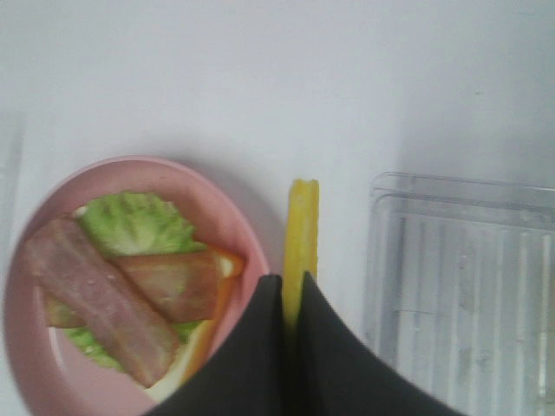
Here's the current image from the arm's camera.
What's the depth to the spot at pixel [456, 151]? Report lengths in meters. 0.268 m
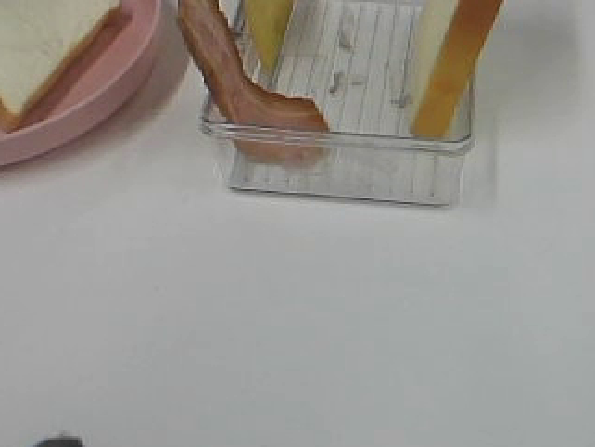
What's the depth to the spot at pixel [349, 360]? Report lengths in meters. 0.417 m
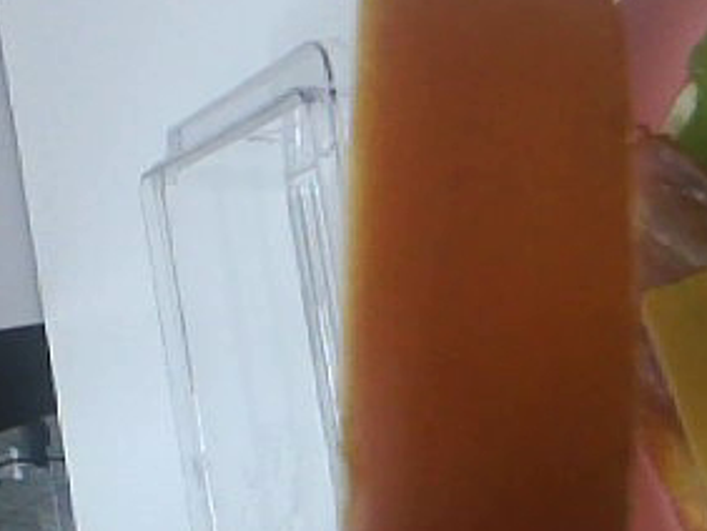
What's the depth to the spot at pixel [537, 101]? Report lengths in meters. 0.080 m
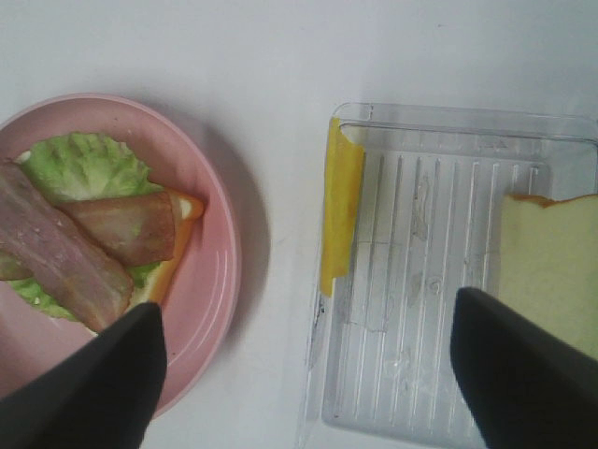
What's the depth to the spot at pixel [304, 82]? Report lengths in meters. 0.302 m
